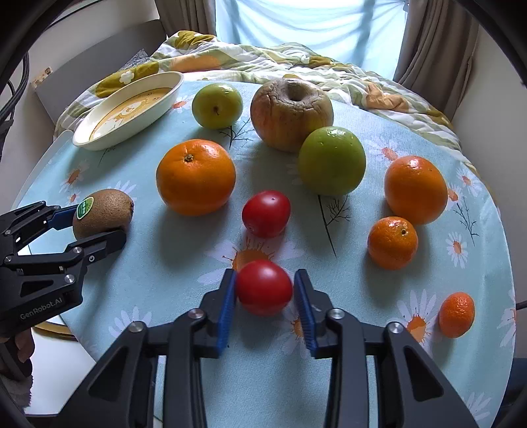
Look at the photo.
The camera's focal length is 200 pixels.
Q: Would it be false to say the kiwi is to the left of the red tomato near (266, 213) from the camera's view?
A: no
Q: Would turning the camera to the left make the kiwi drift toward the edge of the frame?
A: no
